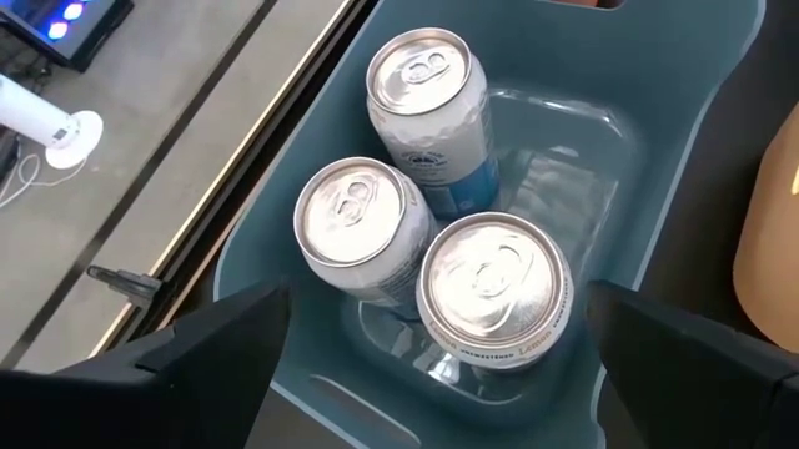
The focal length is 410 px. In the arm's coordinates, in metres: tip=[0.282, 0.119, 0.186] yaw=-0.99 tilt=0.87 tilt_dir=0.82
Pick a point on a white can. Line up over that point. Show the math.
White can: at (365, 223)
Going straight down, the gripper lands at: (467, 340)
Offset right in the image ≈ -0.041 m
Offset up in the image ≈ 0.052 m
Image right, in the arm's axes = (cos(yaw), sin(yaw)) = (cos(-0.99), sin(-0.99)) = (0.549, -0.836)
Image up, in the arm's axes = (-sin(yaw), cos(yaw)) = (0.836, 0.549)
Move = offset right × image right + offset up × image up = -0.041 × (0.549, -0.836) + 0.052 × (0.836, 0.549) = (0.021, 0.063) m
Target = tip + move = (0.282, 0.119) + (0.021, 0.063) = (0.303, 0.182) m
Distance to move = √(0.021² + 0.063²) = 0.066 m
Already lined up (within 0.02 m)? 0.066 ≥ 0.02, so no
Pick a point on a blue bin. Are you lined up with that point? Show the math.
Blue bin: at (606, 75)
Going straight down, the gripper lands at: (467, 340)
Offset right in the image ≈ 0.099 m
Offset up in the image ≈ 0.184 m
Image right, in the arm's axes = (cos(yaw), sin(yaw)) = (cos(-0.99), sin(-0.99)) = (0.549, -0.836)
Image up, in the arm's axes = (-sin(yaw), cos(yaw)) = (0.836, 0.549)
Move = offset right × image right + offset up × image up = 0.099 × (0.549, -0.836) + 0.184 × (0.836, 0.549) = (0.208, 0.018) m
Target = tip + move = (0.282, 0.119) + (0.208, 0.018) = (0.490, 0.137) m
Distance to move = √(0.208² + 0.018²) = 0.209 m
Lined up (within 0.02 m)? 0.209 ≥ 0.02, so no
